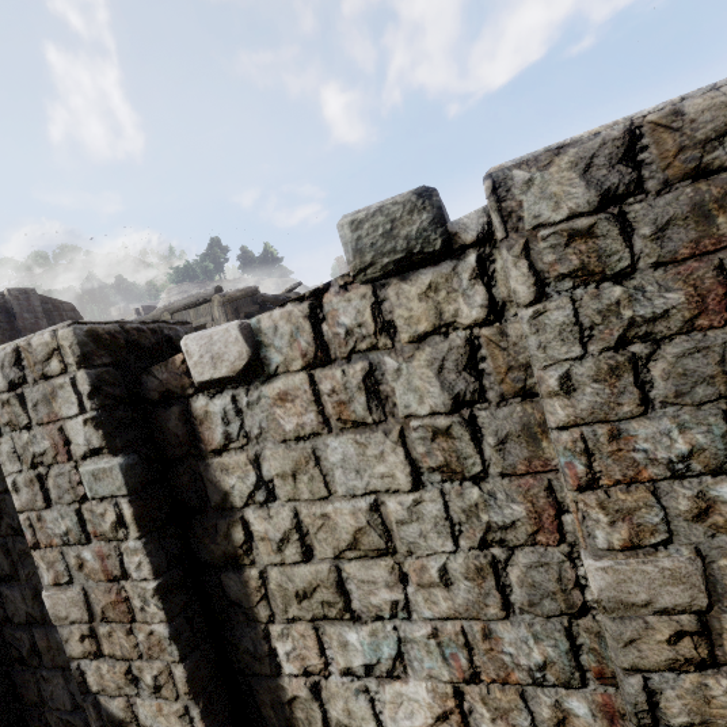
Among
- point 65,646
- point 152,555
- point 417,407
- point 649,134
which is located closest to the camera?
point 649,134

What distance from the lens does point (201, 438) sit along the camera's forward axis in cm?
342

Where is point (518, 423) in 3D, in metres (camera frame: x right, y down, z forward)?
(0.95, 0.37, 2.61)

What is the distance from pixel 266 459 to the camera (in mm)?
3238

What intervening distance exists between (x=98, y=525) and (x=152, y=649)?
105 centimetres

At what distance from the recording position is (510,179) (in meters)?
2.14

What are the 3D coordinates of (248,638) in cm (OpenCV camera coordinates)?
(-94, 226, 347)

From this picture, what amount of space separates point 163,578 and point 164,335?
2.06 meters

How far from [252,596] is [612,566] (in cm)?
264

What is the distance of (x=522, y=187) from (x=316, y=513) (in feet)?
8.08

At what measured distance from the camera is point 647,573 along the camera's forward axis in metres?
2.07

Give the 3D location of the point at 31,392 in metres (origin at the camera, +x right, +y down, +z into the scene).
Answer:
(-2.58, 0.24, 3.43)

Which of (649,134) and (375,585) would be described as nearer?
(649,134)

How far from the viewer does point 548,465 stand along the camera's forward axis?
2.57 m

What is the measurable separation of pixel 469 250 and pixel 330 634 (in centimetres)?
293

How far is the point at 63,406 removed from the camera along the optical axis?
10.9 feet

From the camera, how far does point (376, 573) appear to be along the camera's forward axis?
3026 millimetres

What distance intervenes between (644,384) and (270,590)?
2.98m

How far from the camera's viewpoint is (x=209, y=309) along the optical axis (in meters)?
14.9

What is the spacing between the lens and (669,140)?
1.92 meters

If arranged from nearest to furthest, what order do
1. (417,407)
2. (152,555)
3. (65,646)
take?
(417,407)
(152,555)
(65,646)

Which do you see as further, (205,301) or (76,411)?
(205,301)

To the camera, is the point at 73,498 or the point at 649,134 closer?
the point at 649,134
